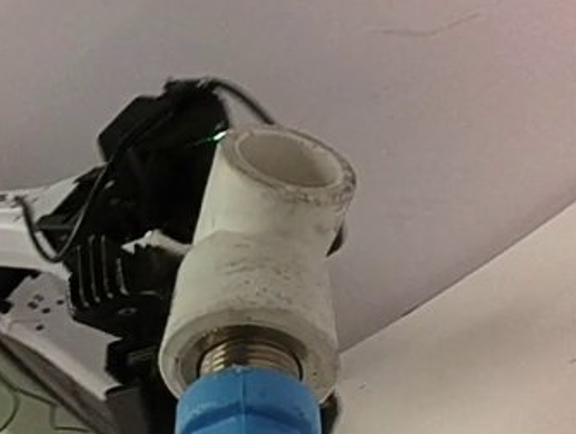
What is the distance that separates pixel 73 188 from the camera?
39.5 cm

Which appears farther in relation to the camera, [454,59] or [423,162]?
[423,162]

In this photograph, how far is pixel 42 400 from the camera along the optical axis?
33.61 inches

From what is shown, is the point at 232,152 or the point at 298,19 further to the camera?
the point at 298,19

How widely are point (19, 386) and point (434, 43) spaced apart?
787mm

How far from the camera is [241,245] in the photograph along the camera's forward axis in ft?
0.399

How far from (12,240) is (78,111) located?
0.266 meters

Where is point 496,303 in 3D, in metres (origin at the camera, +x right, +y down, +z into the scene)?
(0.232, 0.097, 0.631)

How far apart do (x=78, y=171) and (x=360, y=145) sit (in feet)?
1.086

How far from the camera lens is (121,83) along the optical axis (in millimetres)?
627

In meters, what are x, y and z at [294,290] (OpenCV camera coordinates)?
(0.001, 0.014, 0.115)

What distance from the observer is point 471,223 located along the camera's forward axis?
69.3cm

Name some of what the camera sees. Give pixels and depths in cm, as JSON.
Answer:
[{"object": "white fitting", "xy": [257, 264], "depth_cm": 11.8}]

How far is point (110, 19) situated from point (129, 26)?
0.023 meters

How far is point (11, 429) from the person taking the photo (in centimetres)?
92.9

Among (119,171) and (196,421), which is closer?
(196,421)

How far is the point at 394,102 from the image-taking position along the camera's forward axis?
63.6 cm

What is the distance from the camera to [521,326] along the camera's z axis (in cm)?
57.9
